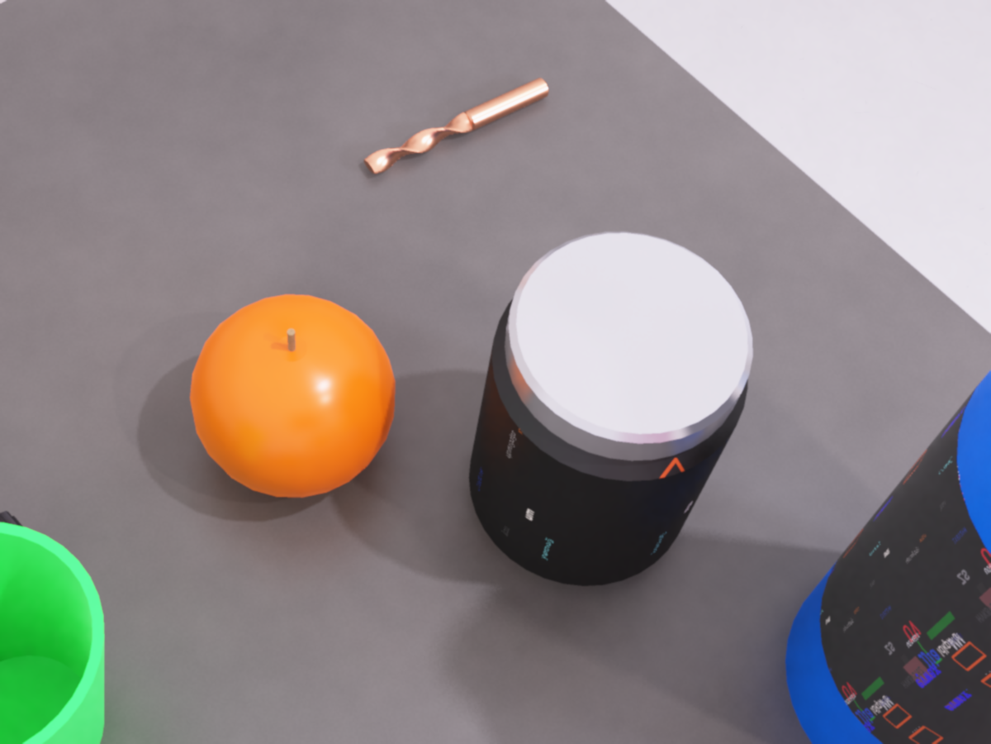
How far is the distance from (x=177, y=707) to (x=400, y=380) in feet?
0.465

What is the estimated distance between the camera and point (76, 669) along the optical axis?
454mm

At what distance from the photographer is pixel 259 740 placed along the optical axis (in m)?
0.457

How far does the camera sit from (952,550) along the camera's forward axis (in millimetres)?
358

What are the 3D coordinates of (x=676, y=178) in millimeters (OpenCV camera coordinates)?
(74, -79, 587)

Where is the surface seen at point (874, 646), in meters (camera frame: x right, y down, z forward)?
(0.109, 0.079, 0.411)

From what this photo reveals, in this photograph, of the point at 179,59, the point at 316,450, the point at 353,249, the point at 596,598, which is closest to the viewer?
the point at 316,450

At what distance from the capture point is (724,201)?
58.4cm

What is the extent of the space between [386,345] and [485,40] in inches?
6.24

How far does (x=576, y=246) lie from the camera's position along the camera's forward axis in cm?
43.0

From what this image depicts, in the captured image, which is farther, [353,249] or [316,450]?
[353,249]

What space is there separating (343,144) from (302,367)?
0.505ft

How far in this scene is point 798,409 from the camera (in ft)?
1.765

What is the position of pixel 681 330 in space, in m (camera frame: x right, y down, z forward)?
(0.055, -0.012, 0.419)

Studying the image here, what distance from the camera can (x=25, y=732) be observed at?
0.447m

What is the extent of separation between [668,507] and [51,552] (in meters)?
0.183

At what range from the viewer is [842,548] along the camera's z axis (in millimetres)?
511

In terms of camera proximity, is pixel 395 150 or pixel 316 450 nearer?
pixel 316 450

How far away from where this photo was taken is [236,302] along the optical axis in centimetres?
53.7

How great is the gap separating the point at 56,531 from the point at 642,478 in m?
0.205

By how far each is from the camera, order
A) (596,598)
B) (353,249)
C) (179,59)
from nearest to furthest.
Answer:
1. (596,598)
2. (353,249)
3. (179,59)
